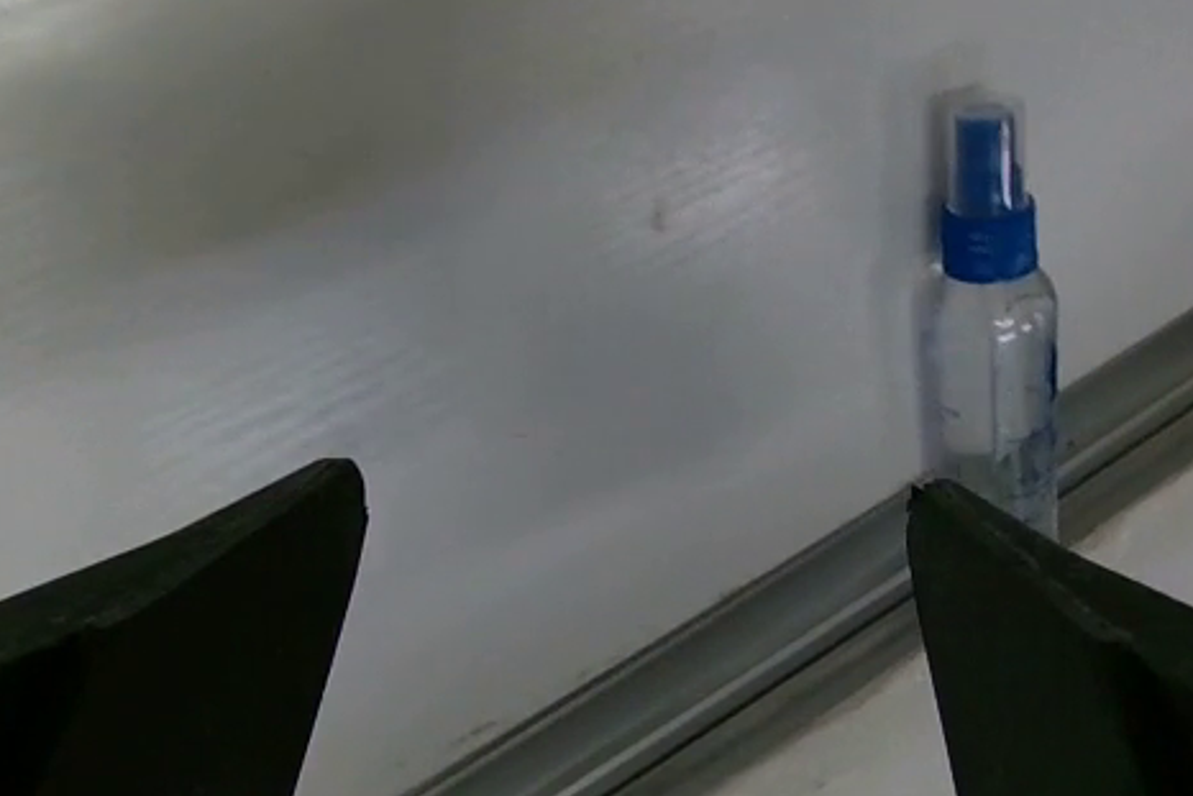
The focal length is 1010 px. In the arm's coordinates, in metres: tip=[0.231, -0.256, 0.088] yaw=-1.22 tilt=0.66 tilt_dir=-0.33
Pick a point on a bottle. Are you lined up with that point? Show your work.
Bottle: at (992, 339)
Going straight down, the gripper lands at: (486, 328)
Gap right in the image ≈ 0.119 m
Gap up in the image ≈ -0.013 m
Image right, in the arm's axes = (cos(yaw), sin(yaw)) = (cos(-1.22), sin(-1.22)) = (0.344, -0.939)
Image up, in the arm's axes = (-sin(yaw), cos(yaw)) = (0.939, 0.344)
Move = gap right × image right + gap up × image up = 0.119 × (0.344, -0.939) + (-0.013) × (0.939, 0.344) = (0.029, -0.116) m
Goal = tip + move = (0.231, -0.256) + (0.029, -0.116) = (0.260, -0.372) m
Distance to move = √(0.029² + (-0.116)²) = 0.120 m
Lined up (within 0.02 m)? 0.120 ≥ 0.02, so no
